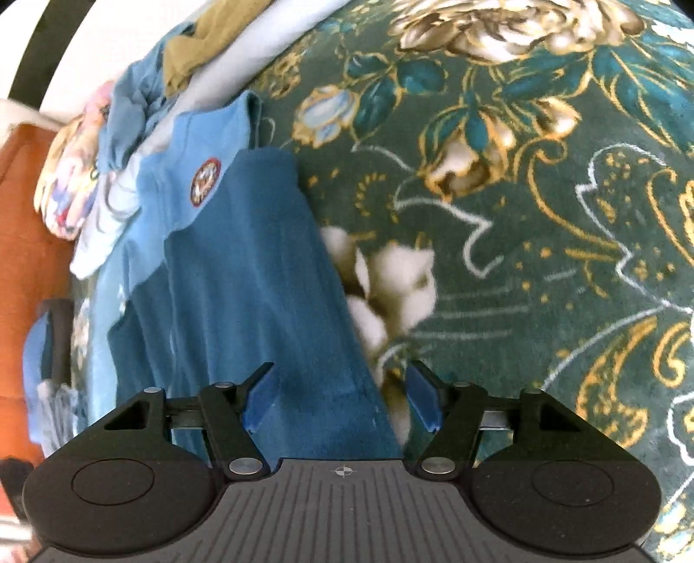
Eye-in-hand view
Please estimate how far the point at <238, 75> lies from the floral blanket at <520, 260>. Round it. Use a full sentence.
The real-world distance between the point at <238, 75> and the floral blanket at <520, 260> is approximately 41 cm.

Judging from the image, how far is the point at <311, 24> from the point at <175, 196>? Round it. Use a full sentence.
The Euclidean distance from the point at <311, 24> to the point at <175, 196> measures 28 cm.

What's the depth of the floral blanket at <520, 260> in this frame? Round it. Use a full sentence.
The depth at the floral blanket at <520, 260> is 14 cm.

Quick one: depth of the point at <611, 224>? Round it. Use a full sentence.
Looking through the camera, the point at <611, 224> is about 11 cm away.

